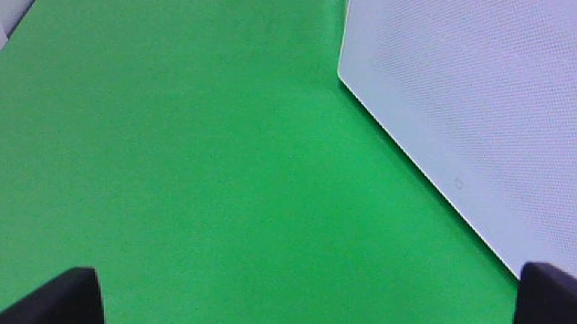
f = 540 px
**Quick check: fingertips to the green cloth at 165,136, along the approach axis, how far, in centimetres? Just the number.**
36.4

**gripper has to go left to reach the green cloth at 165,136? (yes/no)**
Yes

